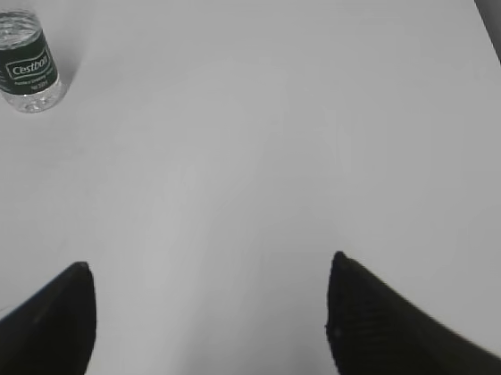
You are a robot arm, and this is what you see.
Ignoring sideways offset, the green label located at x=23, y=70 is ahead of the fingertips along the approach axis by 328 mm.
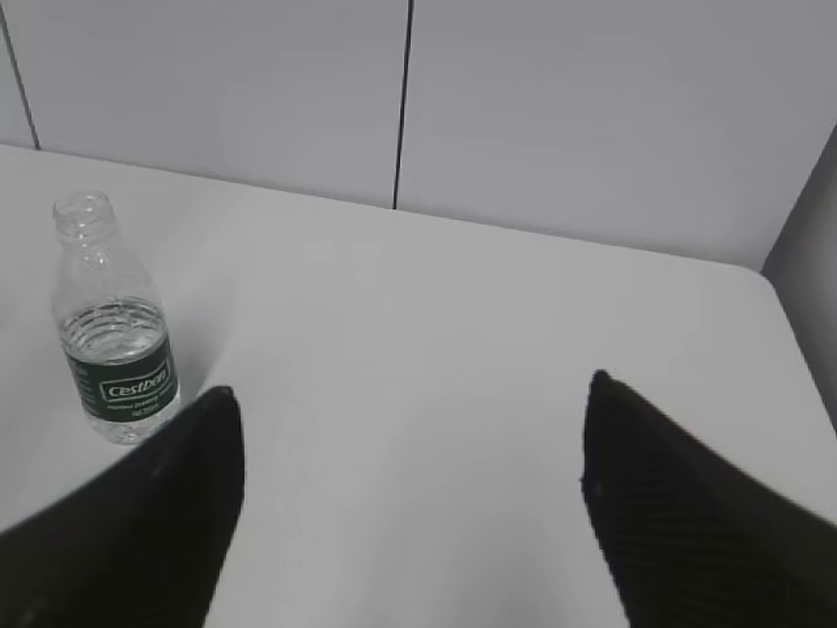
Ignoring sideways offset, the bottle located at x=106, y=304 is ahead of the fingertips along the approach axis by 236 mm.
